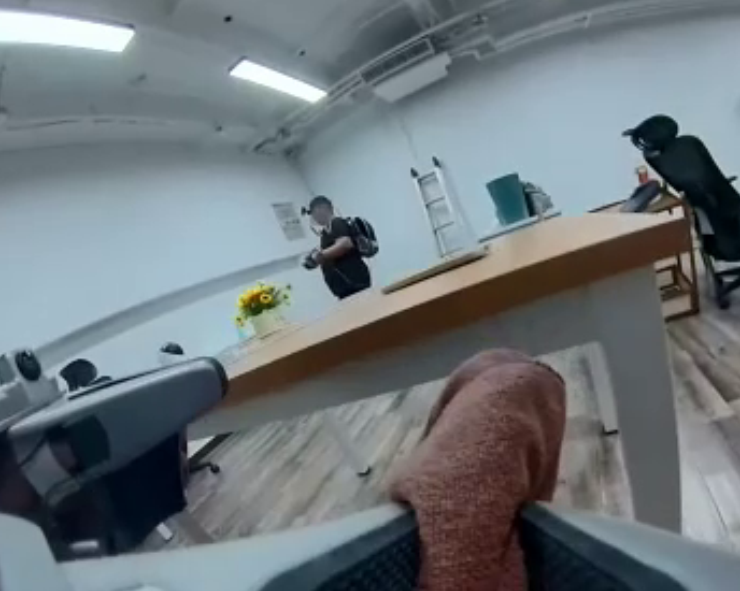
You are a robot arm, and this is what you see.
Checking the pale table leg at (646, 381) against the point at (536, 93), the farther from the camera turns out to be the point at (536, 93).
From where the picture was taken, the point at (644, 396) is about 18.1 cm away.
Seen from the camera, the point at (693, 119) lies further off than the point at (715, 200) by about 146.0 cm.
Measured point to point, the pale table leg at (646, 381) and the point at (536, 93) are 439.8 cm apart.
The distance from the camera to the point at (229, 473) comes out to 225.2 cm.
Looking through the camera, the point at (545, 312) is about 20.9 cm away.
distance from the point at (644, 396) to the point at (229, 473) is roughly 271.5 cm
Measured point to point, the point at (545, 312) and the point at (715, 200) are 160.0 cm apart.
